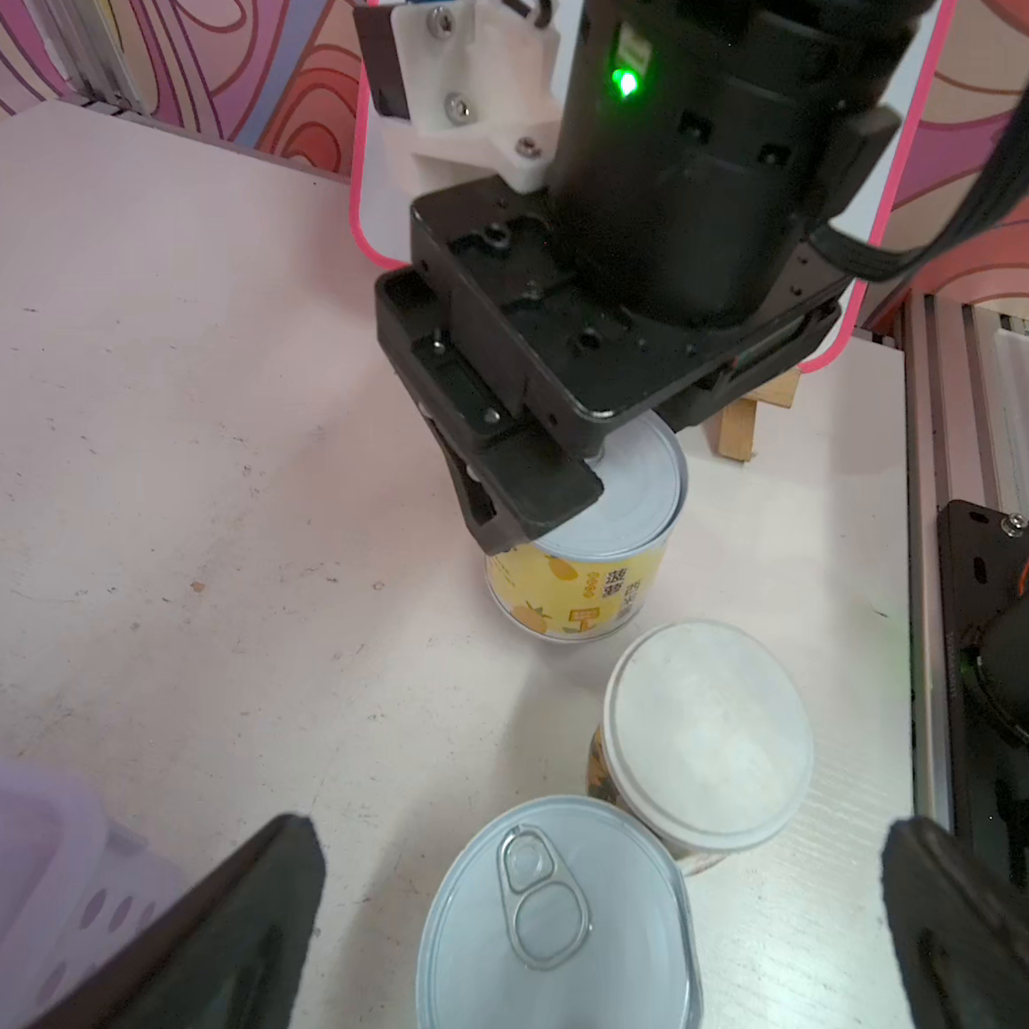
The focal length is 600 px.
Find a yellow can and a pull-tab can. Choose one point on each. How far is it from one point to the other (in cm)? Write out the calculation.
Yellow can: at (580, 590), depth ≈ 20.7 cm
Pull-tab can: at (555, 941), depth ≈ 15.7 cm
Gap in the image plane ≈ 8.1 cm
Depth gap = 20.7 - 15.7 = 5.0 cm
Distance = √(gap in the image plane² + depth gap²) = √(8.1² + 5.0²) = 9.5 cm
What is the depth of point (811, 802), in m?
0.24
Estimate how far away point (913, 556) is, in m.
0.32
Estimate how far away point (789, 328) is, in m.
0.15
